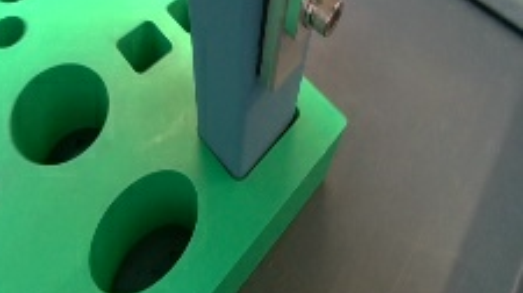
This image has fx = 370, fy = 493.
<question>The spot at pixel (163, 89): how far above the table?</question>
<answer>It's 1.9 in up.</answer>
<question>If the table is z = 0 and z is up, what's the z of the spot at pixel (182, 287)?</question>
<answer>Its height is 1.9 in.</answer>
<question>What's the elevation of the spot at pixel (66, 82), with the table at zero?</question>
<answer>It's 1.5 in up.</answer>
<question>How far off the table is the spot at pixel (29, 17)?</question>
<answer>Its height is 1.9 in.</answer>
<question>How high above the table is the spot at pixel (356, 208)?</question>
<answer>Its height is 0.0 in.</answer>
